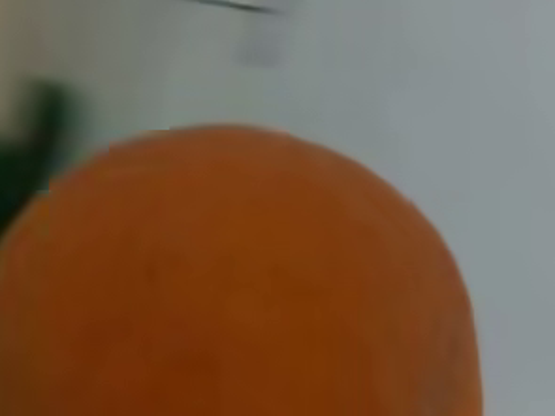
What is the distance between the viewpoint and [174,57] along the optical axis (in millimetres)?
382

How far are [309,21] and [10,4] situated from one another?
0.335ft

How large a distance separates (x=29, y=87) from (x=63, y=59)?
0.02 metres

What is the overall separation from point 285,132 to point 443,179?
0.172ft

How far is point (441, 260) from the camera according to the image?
13.51 inches

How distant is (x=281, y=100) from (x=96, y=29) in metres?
0.07

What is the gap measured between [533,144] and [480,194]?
21mm

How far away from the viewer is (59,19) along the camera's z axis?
0.39 metres

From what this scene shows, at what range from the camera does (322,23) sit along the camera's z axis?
0.37 meters

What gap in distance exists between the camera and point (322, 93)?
1.201 feet

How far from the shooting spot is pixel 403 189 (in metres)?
0.35

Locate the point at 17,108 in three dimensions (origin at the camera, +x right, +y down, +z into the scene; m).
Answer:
(-0.086, -0.033, 0.378)

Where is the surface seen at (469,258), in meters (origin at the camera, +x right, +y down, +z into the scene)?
(0.056, 0.015, 0.344)

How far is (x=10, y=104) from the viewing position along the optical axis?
37.7 centimetres

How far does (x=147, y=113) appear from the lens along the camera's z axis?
381 mm

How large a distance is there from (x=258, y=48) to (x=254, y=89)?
0.01 metres

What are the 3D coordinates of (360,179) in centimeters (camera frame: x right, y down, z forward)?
(2.5, -0.9, 35.6)

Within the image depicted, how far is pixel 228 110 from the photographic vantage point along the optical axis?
375 millimetres
